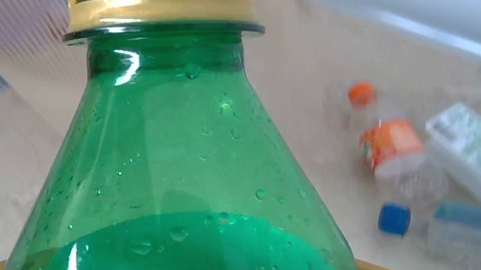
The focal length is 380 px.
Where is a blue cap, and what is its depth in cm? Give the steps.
Location: (394, 217)
Opposite edges: (390, 234), (398, 204)
Size in pixels = √((398 - 390)² + (234 - 204)²) = 31 px
Physical size ≈ 3.1 cm
Distance from the camera = focal length × physical size / size in pixels = 380 × 3.1 / 31 = 38.0 cm
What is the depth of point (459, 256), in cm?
37.5
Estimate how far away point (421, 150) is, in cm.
39.3
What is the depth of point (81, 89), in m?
0.442
